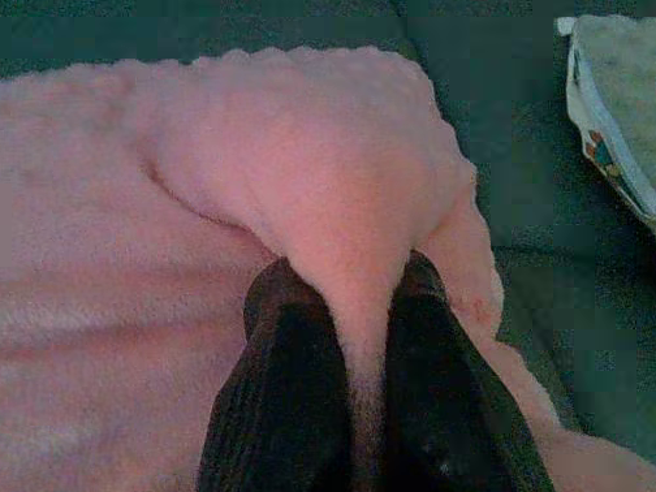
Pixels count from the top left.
is the pillow at (318, 156) further away than 3.6 cm from cam
Reply YES or NO. -> YES
In the actual world, the spot at pixel (495, 155) is how far from the spot at pixel (94, 4)? (in centimetres) Roughly is fine. Leave out the unit. -> 28
Let me check the distance from the spot at pixel (29, 297) to the pillow at (318, 156). (in centimetres) Roughly is fine. Leave out the unit. -> 6
How far away does the spot at pixel (495, 155) sit from the point where this was shot? (in centimetres) Roughly is fine. Leave out the unit. -> 29
What's the camera depth reading for the spot at pixel (352, 12)? (in centimetres) Roughly is fine. Leave out the unit. -> 38
quick check: the spot at pixel (29, 297) or the spot at pixel (490, 408) closer to cam? -> spot at pixel (490, 408)
